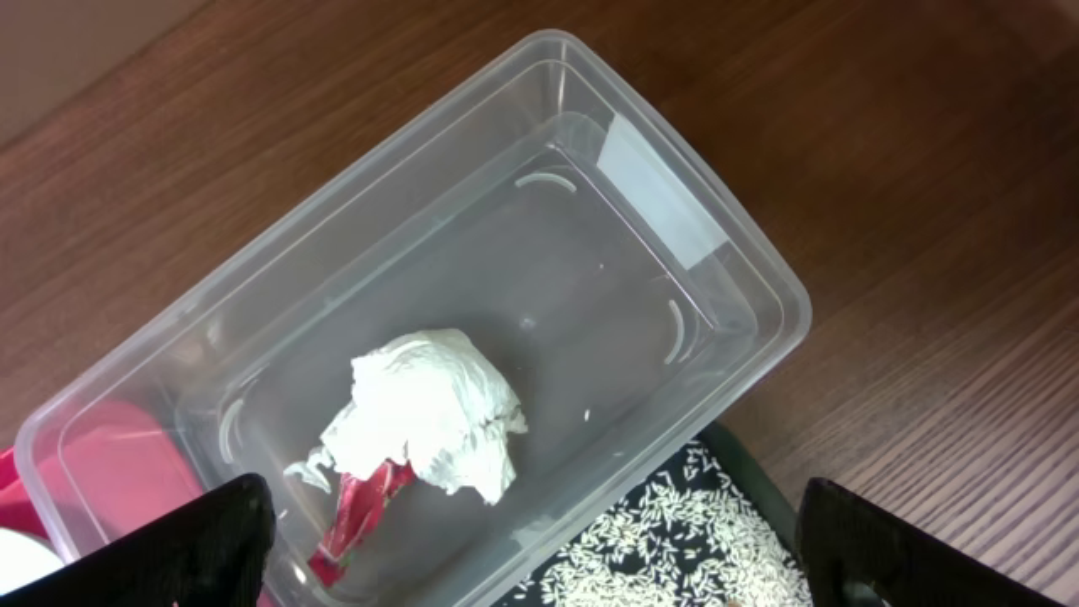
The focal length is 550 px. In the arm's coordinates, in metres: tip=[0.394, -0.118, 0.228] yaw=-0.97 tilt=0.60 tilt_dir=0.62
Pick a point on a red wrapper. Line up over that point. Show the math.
Red wrapper: at (365, 496)
Spot straight below the gripper: (541, 428)
Error right in the picture ≈ -0.097 m
Error up in the picture ≈ -0.037 m
Picture right, in the arm's axes = (cos(yaw), sin(yaw)) = (cos(-0.97), sin(-0.97)) = (0.565, -0.825)
Picture up, in the arm's axes = (-sin(yaw), cos(yaw)) = (0.825, 0.565)
Move = error right × picture right + error up × picture up = -0.097 × (0.565, -0.825) + (-0.037) × (0.825, 0.565) = (-0.085, 0.059) m
Target = tip + move = (0.394, -0.118) + (-0.085, 0.059) = (0.309, -0.059) m
Distance to move = √((-0.085)² + 0.059²) = 0.103 m
Already lined up (within 0.02 m)? 0.103 ≥ 0.02, so no
